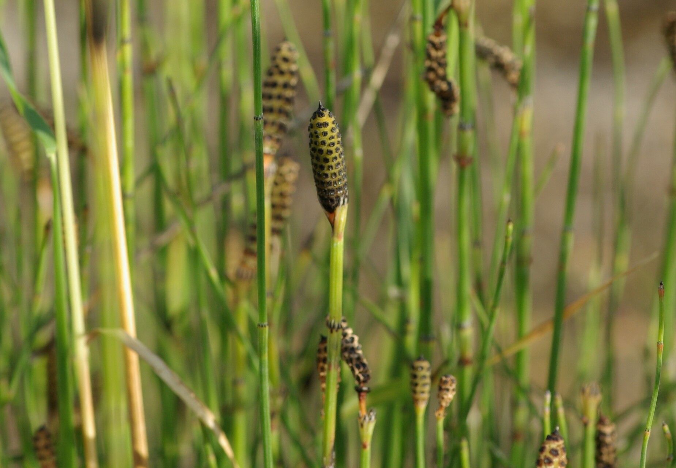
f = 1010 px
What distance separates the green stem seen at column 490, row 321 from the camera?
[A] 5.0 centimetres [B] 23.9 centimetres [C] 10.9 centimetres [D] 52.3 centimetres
[B] 23.9 centimetres

